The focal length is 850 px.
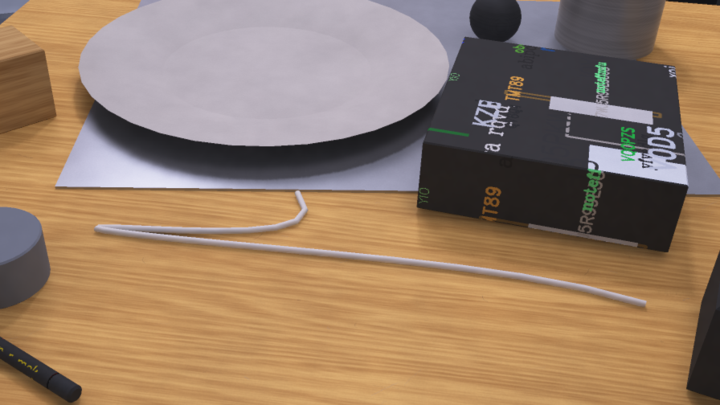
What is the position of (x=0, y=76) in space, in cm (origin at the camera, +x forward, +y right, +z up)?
(50.9, -21.6, 7.5)

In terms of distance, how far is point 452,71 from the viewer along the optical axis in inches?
20.57

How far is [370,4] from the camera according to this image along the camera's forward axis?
68.0cm

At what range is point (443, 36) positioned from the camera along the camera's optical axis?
67.3 centimetres

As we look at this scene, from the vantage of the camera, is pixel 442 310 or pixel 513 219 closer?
pixel 442 310

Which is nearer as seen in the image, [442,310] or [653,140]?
[442,310]

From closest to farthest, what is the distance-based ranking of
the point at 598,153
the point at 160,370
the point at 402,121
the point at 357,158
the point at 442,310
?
the point at 160,370
the point at 442,310
the point at 598,153
the point at 357,158
the point at 402,121

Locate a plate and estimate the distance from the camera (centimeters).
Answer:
[263,69], 60.3 centimeters

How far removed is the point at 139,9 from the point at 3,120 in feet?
0.555

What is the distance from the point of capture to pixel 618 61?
0.545 metres

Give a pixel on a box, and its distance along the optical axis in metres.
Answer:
(558, 144), 0.455 metres

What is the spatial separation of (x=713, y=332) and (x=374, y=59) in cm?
34.0

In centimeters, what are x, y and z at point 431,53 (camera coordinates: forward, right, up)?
(61.1, 5.1, 10.7)

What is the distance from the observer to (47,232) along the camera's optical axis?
44.7 centimetres

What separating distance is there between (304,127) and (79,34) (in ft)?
0.779

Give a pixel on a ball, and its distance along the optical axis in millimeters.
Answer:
[495, 19], 639 millimeters

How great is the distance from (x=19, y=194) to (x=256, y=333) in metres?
0.178

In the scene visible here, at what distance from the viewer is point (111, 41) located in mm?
607

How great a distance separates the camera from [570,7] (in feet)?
2.127

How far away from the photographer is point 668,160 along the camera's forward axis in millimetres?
446
